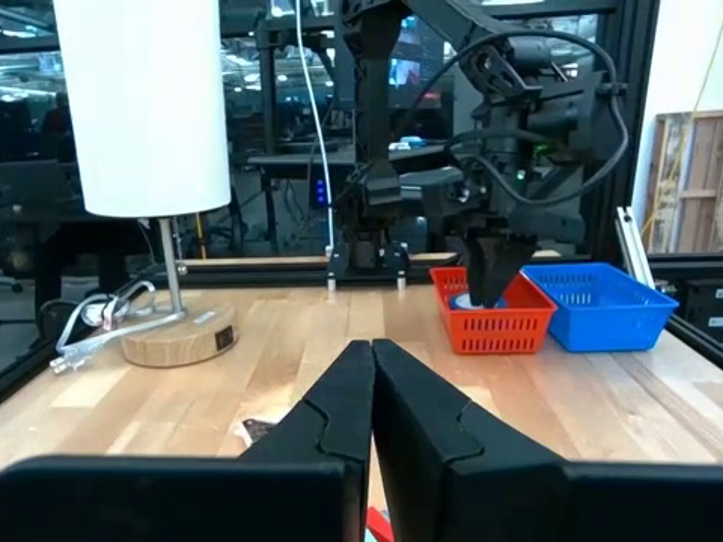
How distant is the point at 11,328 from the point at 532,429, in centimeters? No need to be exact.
roughly 328 cm
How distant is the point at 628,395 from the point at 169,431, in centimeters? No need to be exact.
roughly 41 cm
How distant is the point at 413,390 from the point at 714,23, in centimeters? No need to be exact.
roughly 380 cm
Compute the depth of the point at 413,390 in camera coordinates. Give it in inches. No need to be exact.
The point at 413,390 sits about 3 in away.
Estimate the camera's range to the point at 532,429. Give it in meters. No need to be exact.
The camera is 0.41 m from the point at 532,429.
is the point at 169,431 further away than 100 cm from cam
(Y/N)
N
